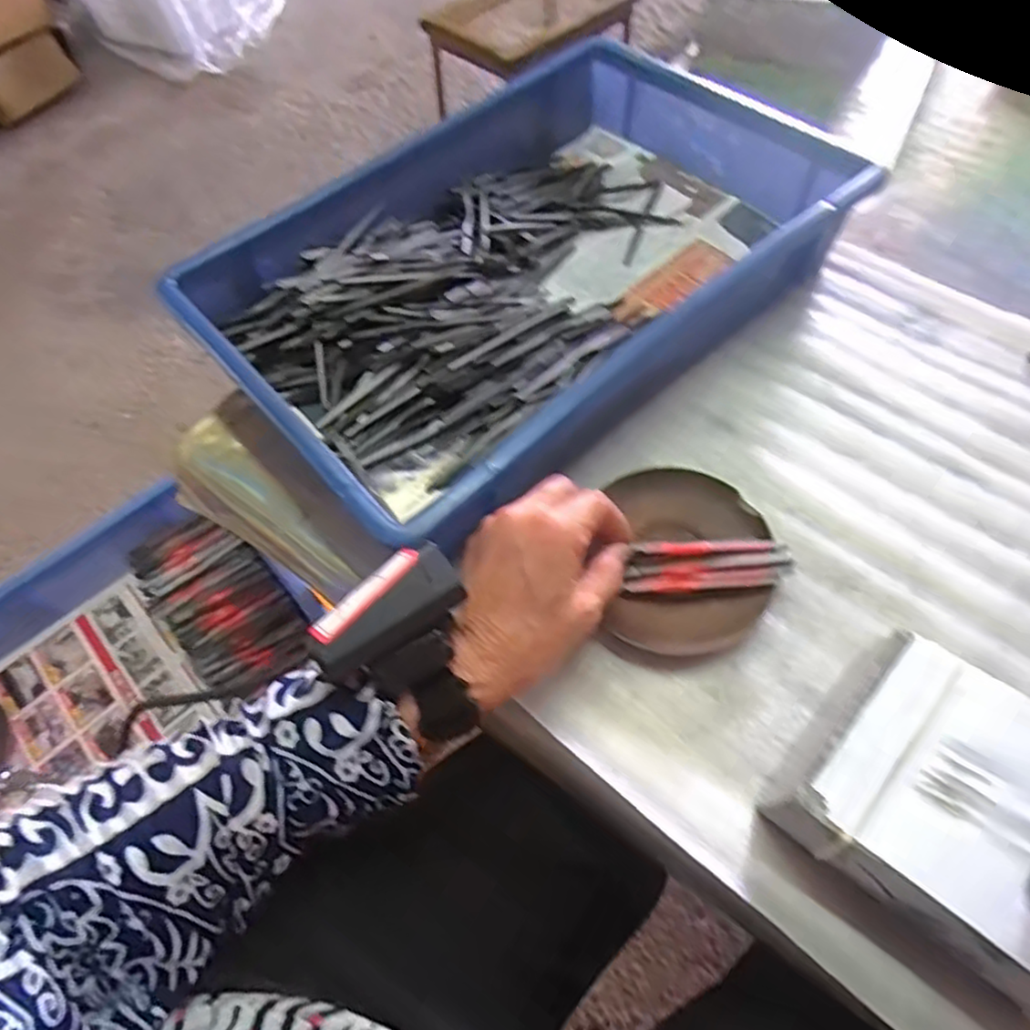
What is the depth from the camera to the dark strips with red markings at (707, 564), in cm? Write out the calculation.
Opposite edges: (625, 569), (794, 564)
Actual size across the view ≈ 9.4 cm
Size in the image = √((794 − 625)² + (569 − 564)²) = 169 px
Focal length ≈ 670 px
Distance from the camera = focal length × actual size ÷ size in the image = 670 × 9.4 ÷ 169 = 37.3 cm
